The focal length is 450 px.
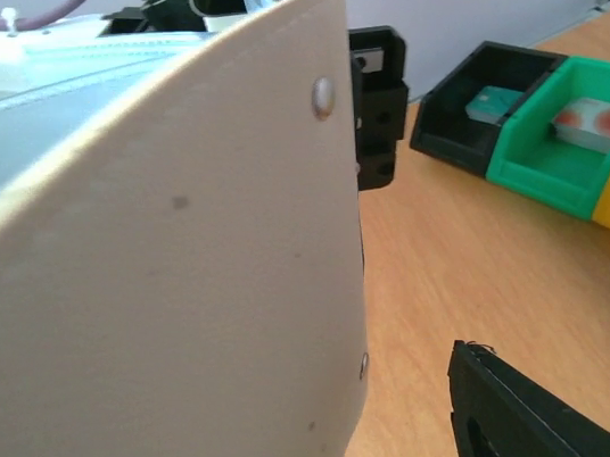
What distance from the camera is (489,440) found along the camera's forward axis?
0.260ft

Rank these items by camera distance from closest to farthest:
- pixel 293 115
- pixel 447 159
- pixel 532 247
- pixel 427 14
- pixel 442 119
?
1. pixel 293 115
2. pixel 532 247
3. pixel 447 159
4. pixel 442 119
5. pixel 427 14

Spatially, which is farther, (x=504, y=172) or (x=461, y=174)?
(x=461, y=174)

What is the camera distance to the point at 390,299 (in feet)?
1.66

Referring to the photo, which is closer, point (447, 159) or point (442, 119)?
point (447, 159)

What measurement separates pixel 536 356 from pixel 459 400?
0.38 metres

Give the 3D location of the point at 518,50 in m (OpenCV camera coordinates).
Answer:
(0.280, -0.234, 0.573)

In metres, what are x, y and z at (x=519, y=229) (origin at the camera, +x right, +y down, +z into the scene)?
(0.242, 0.000, 0.503)

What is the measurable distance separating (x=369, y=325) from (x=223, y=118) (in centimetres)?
46.1

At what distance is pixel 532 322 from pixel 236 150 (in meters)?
0.45

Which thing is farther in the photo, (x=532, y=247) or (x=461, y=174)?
(x=461, y=174)

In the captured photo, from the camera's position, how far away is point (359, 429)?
1.427 feet

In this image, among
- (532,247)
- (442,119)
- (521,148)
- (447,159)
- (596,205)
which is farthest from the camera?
(442,119)

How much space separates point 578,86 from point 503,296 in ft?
0.96

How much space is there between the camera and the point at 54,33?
273mm

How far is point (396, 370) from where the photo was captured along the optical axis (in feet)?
1.50

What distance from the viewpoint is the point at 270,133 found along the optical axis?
2.69 inches

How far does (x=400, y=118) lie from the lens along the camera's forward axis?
0.636 feet

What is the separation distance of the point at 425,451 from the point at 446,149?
34.9 cm

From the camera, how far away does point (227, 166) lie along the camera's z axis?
6.3 cm

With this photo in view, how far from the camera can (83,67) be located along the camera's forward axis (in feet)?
0.81

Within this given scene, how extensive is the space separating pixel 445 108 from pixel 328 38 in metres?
0.58

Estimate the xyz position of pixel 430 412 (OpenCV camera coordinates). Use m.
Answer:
(0.117, 0.170, 0.420)
